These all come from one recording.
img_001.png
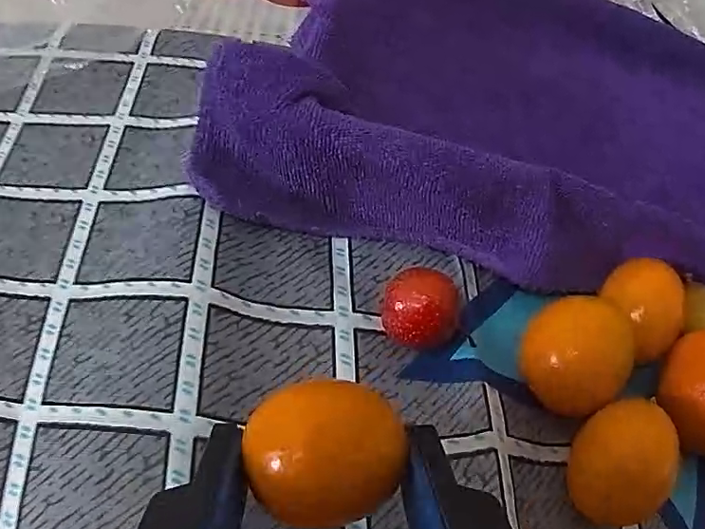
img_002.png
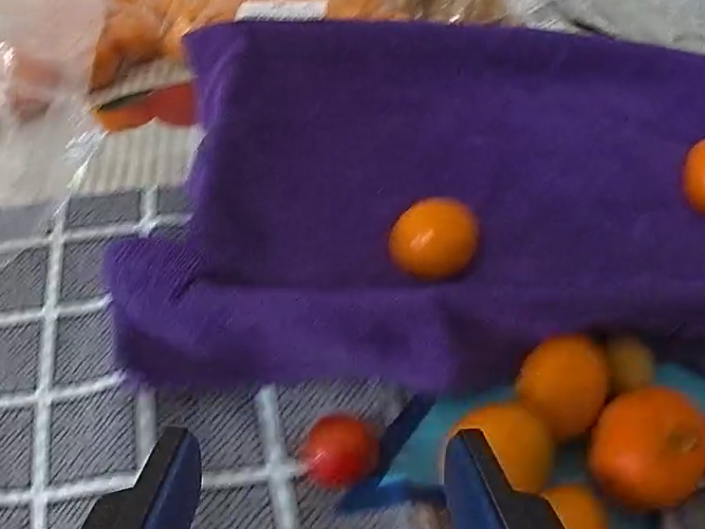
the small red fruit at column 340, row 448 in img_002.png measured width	0.9 inches
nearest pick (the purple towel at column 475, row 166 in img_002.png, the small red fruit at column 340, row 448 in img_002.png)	the small red fruit
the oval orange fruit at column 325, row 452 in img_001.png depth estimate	3.9 inches
